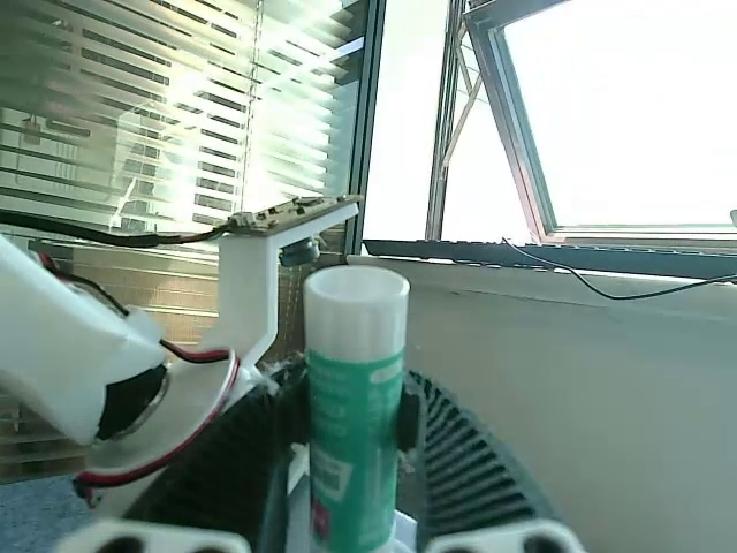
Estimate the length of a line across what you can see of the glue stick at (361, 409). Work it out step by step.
Real span ≈ 1.9 cm
Opposite edges: (310, 408), (397, 411)
Span in the image = √((397 - 310)² + (411 - 408)²) = 87 px
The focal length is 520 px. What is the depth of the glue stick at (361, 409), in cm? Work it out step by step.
Distance = focal length × real span / span in the image = 520 × 1.9 / 87 = 11.4 cm
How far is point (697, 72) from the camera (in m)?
0.735
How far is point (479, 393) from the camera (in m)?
0.617
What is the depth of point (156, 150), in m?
0.660
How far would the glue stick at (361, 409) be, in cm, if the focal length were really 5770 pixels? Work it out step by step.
Distance = focal length × real span / span in the image = 5770 × 1.9 / 87 = 126.0 cm
